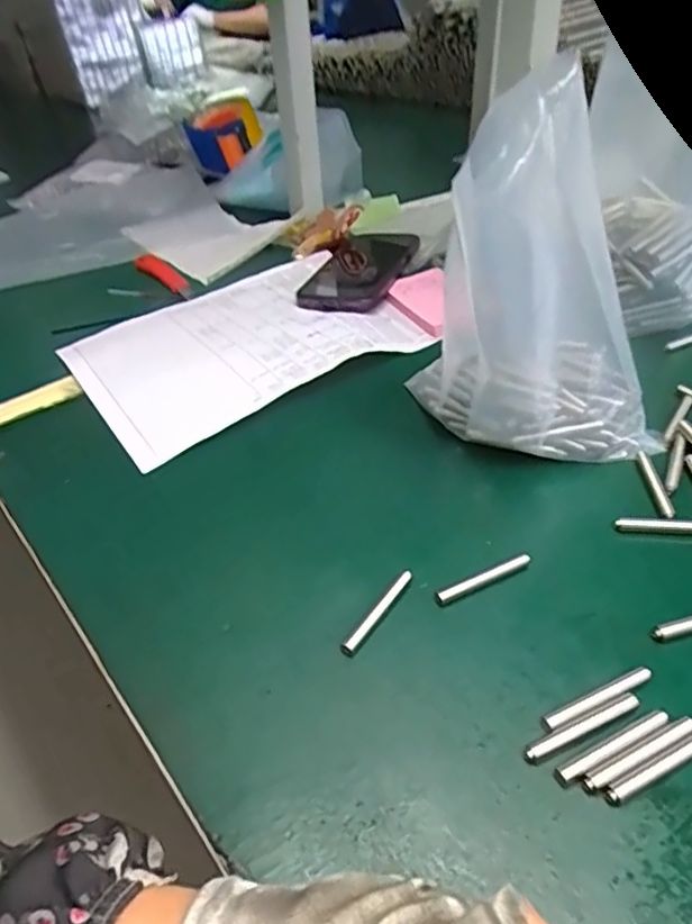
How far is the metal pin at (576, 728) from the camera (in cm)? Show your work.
Edges: (525, 759), (637, 699)
Physical size ≈ 5.6 cm
Size in the image = sqrt((637 - 525)^2 + (759 - 699)^2) = 127 px
Focal length ≈ 640 px
Distance = focal length * physical size / size in the image = 640 * 5.6 / 127 = 28.2 cm
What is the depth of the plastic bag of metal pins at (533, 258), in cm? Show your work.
Edges: (535, 70), (619, 461)
Physical size ≈ 23.5 cm
Size in the image = sqrt((619 - 535)^2 + (461 - 70)^2) = 400 px
Distance = focal length * physical size / size in the image = 640 * 23.5 / 400 = 37.6 cm
